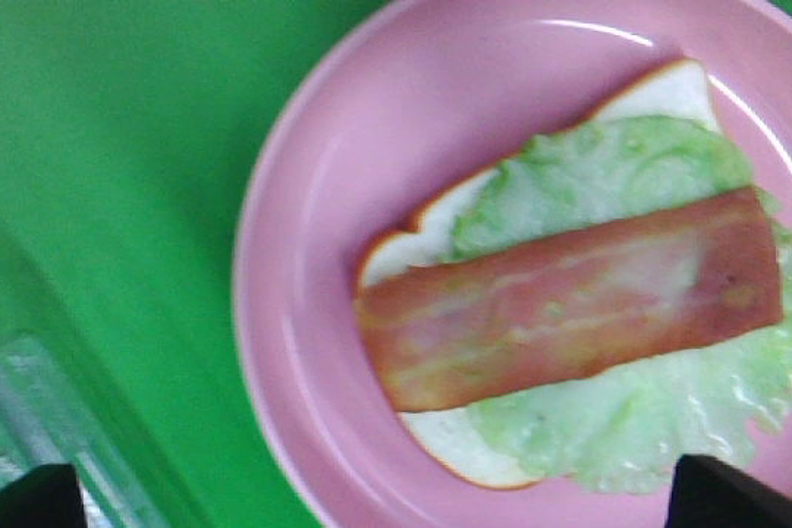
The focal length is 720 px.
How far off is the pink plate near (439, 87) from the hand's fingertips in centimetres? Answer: 15.6 centimeters
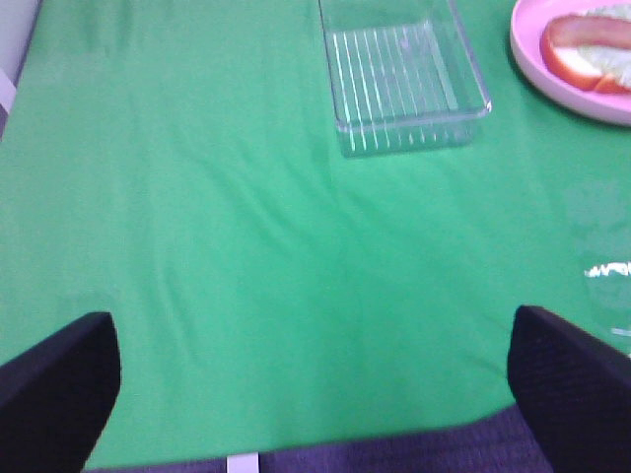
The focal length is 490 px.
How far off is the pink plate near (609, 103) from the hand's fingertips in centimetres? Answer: 42.6 centimeters
